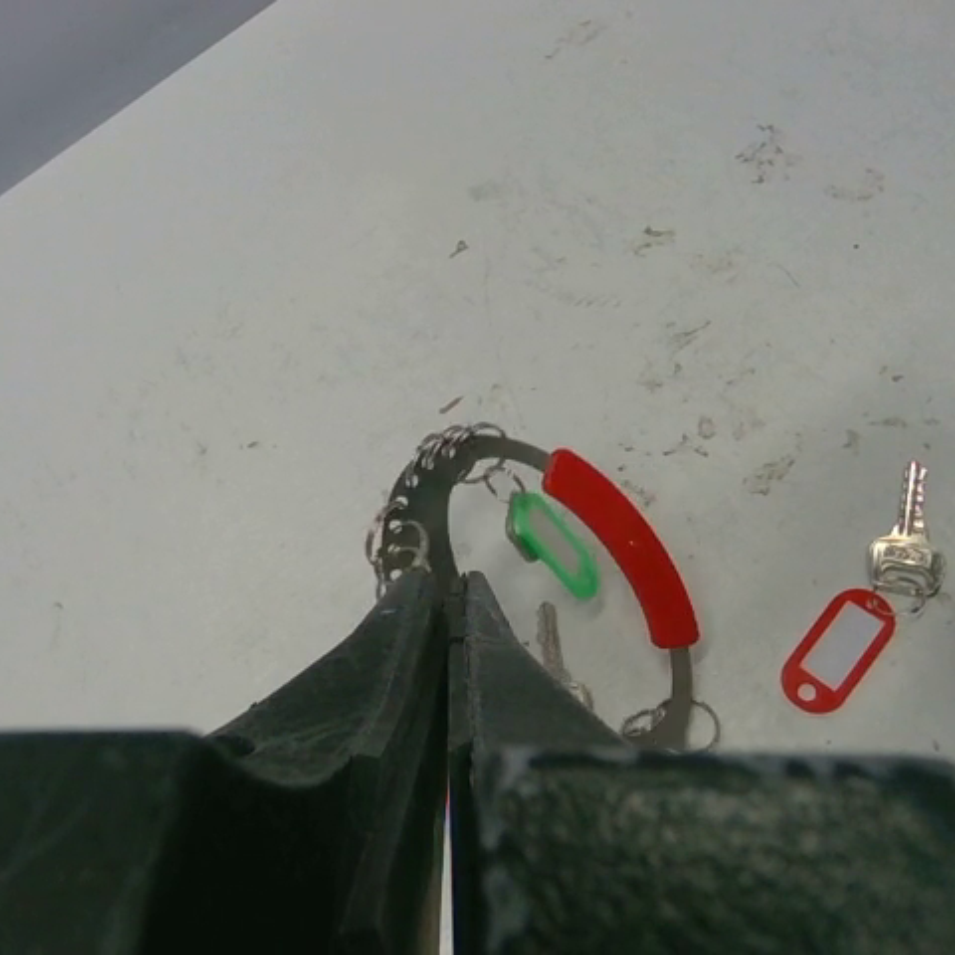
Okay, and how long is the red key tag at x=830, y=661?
4.9cm.
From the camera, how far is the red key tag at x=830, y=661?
29.7cm.
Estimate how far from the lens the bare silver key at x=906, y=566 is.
30.5cm.
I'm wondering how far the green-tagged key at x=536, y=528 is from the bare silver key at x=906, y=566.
13.4cm.
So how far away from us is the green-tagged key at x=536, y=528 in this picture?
33.5cm.
